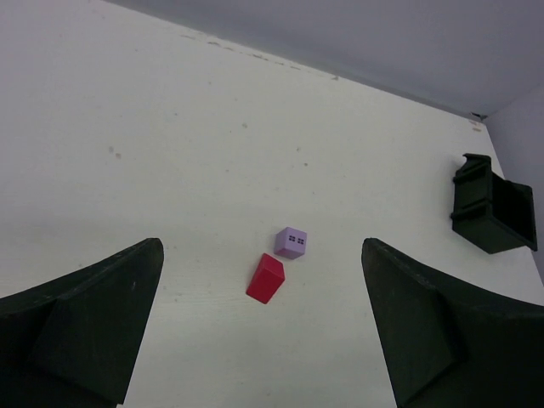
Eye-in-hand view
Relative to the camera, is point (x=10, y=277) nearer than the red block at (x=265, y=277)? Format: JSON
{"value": true}
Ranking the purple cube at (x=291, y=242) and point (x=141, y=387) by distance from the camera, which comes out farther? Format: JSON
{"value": "purple cube at (x=291, y=242)"}
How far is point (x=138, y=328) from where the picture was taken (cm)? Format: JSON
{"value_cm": 12.6}
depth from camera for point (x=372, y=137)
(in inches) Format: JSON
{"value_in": 23.9}
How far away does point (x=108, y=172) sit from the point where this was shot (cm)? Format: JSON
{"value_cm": 37.4}
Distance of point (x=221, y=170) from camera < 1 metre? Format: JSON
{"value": true}
